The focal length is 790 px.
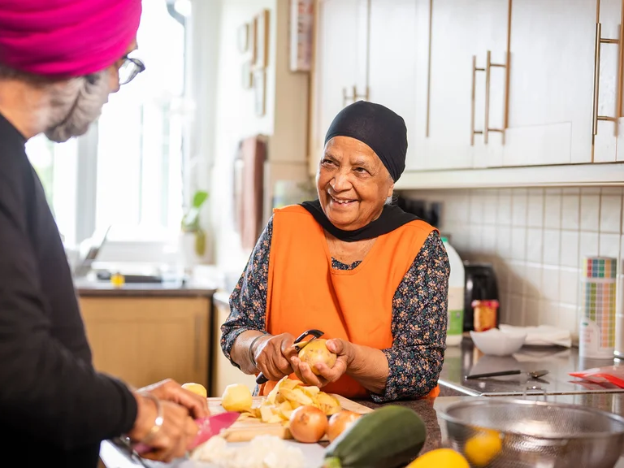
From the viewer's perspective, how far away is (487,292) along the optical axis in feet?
8.44

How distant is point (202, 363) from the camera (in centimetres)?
374

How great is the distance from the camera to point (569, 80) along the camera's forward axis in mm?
1791

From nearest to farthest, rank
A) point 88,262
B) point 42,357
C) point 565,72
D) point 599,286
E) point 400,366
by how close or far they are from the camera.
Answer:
point 42,357, point 400,366, point 565,72, point 599,286, point 88,262

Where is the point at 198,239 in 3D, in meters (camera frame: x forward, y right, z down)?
(4.34, -0.62, 0.03)

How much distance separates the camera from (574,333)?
2361 mm

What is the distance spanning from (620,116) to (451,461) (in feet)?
3.06

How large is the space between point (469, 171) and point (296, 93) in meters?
1.49

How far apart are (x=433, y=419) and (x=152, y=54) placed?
355 centimetres

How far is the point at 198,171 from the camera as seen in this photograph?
456cm

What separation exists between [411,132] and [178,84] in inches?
94.2

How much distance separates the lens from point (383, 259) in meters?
1.66

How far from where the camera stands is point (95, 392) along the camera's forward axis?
0.82 m

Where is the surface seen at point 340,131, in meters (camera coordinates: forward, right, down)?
(1.66, 0.06, -0.21)

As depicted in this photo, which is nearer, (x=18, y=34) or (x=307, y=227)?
(x=18, y=34)

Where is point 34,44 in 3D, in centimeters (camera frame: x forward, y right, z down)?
(83, -29, -20)

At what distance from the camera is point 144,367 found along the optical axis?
367cm

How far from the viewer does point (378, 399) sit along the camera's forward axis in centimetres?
154

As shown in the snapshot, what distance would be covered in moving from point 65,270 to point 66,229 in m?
3.65

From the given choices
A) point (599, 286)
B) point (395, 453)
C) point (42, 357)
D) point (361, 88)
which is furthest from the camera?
point (361, 88)

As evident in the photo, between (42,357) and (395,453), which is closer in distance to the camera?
(42,357)

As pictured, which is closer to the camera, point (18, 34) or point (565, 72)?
point (18, 34)

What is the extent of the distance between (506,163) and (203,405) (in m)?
1.22
